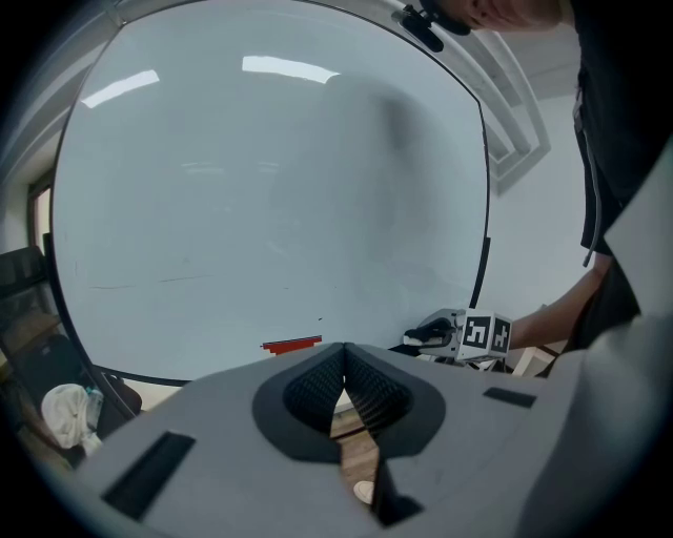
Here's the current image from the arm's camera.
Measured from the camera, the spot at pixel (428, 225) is 32.3 centimeters away.
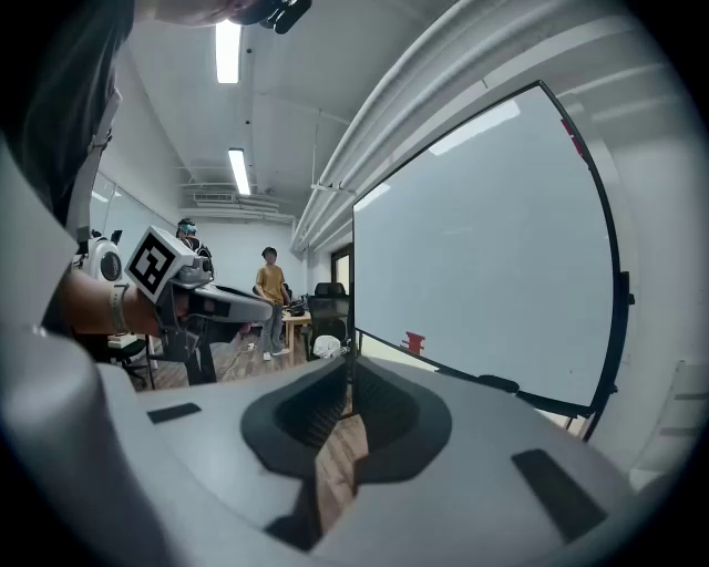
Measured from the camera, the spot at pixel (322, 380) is 8.3 centimeters away.
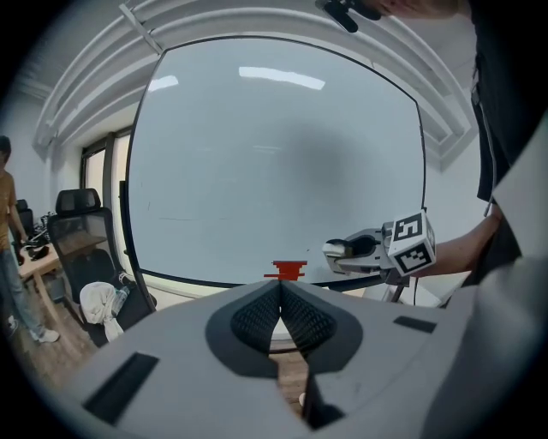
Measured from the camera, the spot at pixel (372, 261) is 20.0 centimeters away.
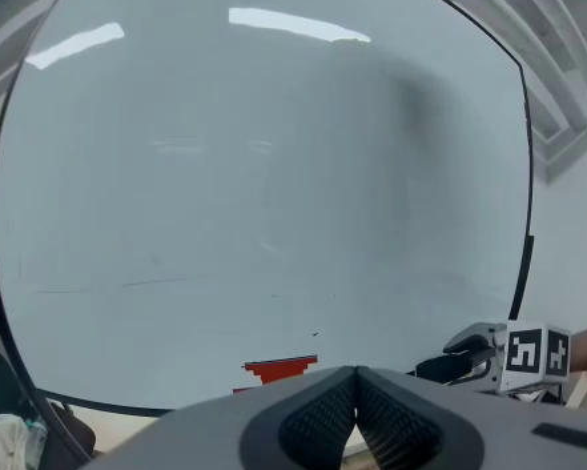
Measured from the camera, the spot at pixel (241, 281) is 25.0 centimeters away.
